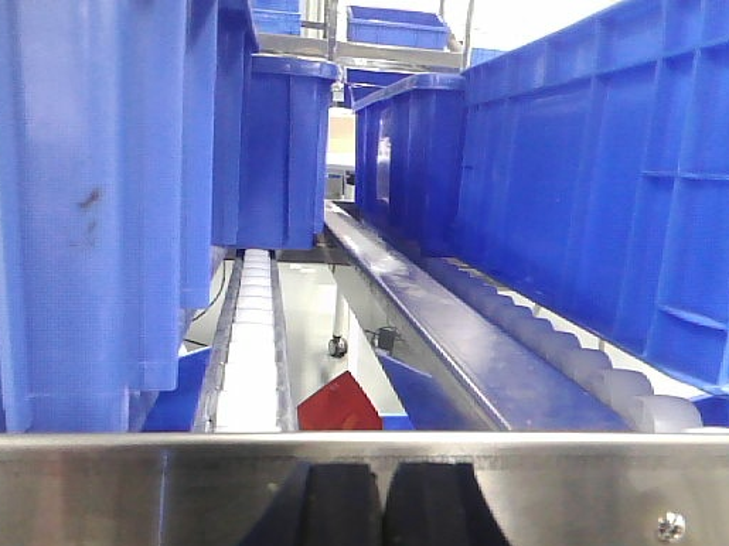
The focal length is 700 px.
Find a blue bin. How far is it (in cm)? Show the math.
Location: (283, 152)
Edge pixels: (275, 248), (296, 58)
Size in pixels = sqrt((296 - 275)^2 + (248 - 58)^2) = 191 px
True size ≈ 17.7 cm
Depth = focal length * true size / size in pixels = 700 * 17.7 / 191 = 64.9 cm
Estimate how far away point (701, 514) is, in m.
0.21
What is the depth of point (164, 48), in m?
0.23
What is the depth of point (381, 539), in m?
0.09
